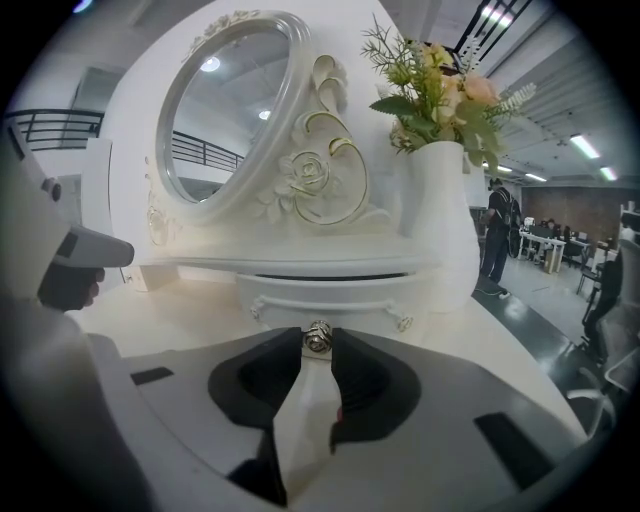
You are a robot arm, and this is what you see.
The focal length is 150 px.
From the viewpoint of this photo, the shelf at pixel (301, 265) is 11.1 centimeters away.
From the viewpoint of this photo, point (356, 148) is 18.4 centimeters away.
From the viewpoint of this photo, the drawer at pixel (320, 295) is 11.1 centimeters away.
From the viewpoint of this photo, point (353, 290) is 10.8 centimeters away.
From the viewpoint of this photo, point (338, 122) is 18.2 centimeters away.
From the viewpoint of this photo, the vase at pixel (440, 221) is 14.1 centimeters away.
